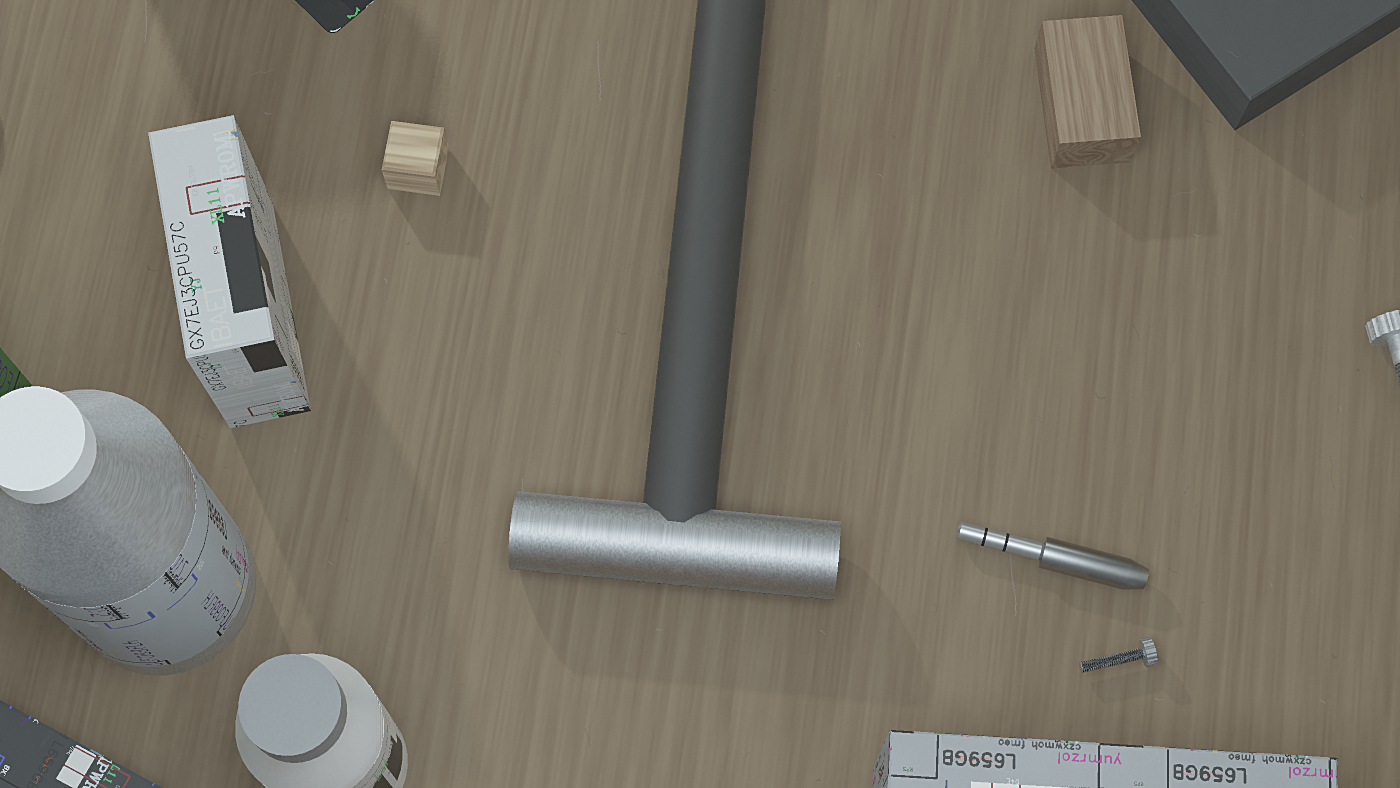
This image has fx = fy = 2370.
Input: How far are the bolt @ (1128,656) and the hammer @ (692,376) from each other?
Options: 0.081 metres | 0.175 metres
Output: 0.175 metres
Input: Estimate depth: the block @ (1086,91).
Options: 0.538 metres | 0.845 metres | 1.329 metres
Output: 0.845 metres
Input: Calculate the distance from the block @ (1086,91) to the plug @ (1062,557).
Options: 0.285 metres | 0.808 metres | 0.480 metres | 0.169 metres
Output: 0.169 metres
Input: Now find how far the spot at (798,400) is from the spot at (481,611).
Options: 0.279 metres | 0.133 metres
Output: 0.133 metres
